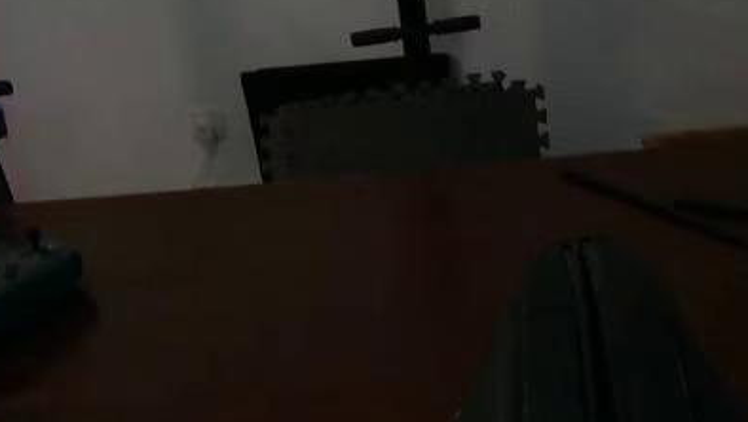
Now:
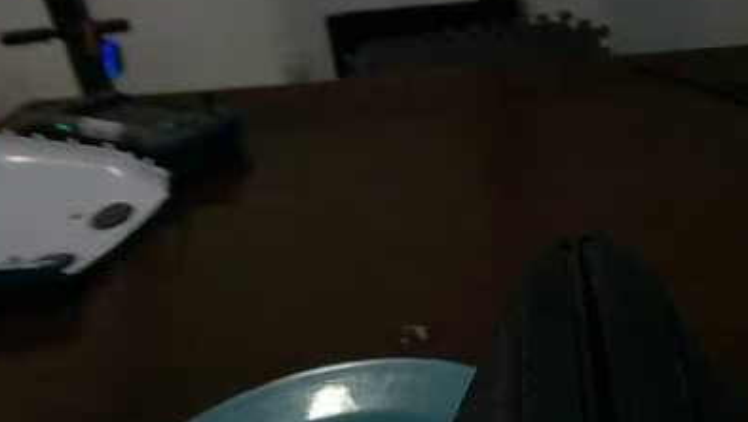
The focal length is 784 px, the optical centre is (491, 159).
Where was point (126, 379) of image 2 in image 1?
out of view
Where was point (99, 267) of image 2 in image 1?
out of view
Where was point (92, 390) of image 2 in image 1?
out of view
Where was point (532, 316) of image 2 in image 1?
on the gripper
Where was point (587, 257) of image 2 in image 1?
on the gripper
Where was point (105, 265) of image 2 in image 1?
out of view
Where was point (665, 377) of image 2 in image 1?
on the gripper
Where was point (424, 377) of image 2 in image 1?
out of view
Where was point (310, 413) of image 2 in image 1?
out of view
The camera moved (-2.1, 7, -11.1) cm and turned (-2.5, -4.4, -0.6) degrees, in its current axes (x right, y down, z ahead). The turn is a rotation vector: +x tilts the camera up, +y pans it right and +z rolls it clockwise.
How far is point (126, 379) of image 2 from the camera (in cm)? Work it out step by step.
Match in image 1: out of view, so can't triangulate
Depth ≈ 38.4 cm
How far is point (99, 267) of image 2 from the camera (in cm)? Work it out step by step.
Match in image 1: out of view, so can't triangulate
Depth ≈ 48.8 cm
